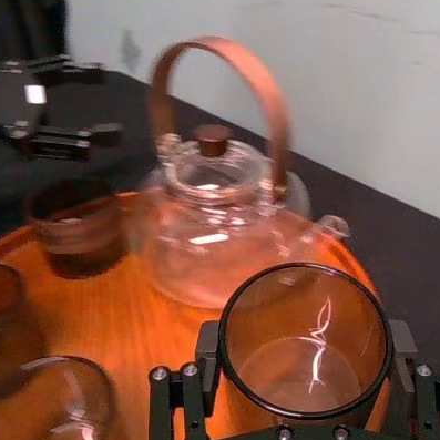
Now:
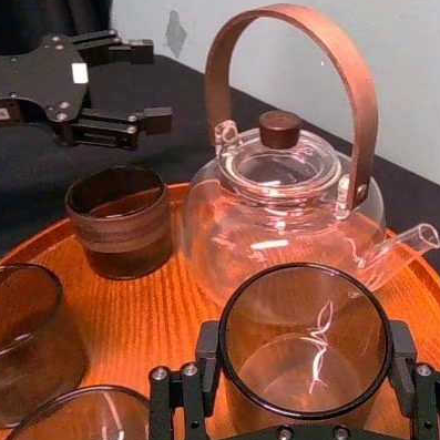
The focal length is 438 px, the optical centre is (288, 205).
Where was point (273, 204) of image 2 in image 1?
[210, 205]
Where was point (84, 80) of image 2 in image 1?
[41, 100]
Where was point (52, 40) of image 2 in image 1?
[10, 65]
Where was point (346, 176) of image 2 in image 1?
[266, 178]
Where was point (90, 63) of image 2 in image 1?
[46, 84]
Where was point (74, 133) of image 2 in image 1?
[32, 148]
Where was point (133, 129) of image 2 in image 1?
[86, 143]
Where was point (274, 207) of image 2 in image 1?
[211, 207]
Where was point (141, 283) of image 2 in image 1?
[96, 280]
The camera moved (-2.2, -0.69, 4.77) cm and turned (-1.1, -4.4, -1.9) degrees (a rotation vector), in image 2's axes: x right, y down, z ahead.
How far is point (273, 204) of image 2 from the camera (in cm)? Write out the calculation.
In image 1: (210, 205)
Lens distortion: small
Without the rotation = (210, 205) rotated by (1.1, 4.4, 1.9) degrees = (244, 195)
Parallax in x = 244 - 273 = -29 px
Pixels from centre = 244 - 288 = -44 px
Depth = (focal length * move right - pixels from centre * move ahead) / parallax = (438 * (-2.2) - (-44) * 4.77) / (-29) = (-963.6 - (-209.88)) / (-29) = -753.72 / (-29) = 26.0 cm
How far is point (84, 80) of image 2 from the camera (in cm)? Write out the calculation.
In image 1: (41, 100)
Lens distortion: small
Without the rotation = (41, 100) rotated by (1.1, 4.4, 1.9) degrees = (86, 88)
Parallax in y = 88 - 80 = 8 px, too small to triangulate
Depth: about 29.7 cm
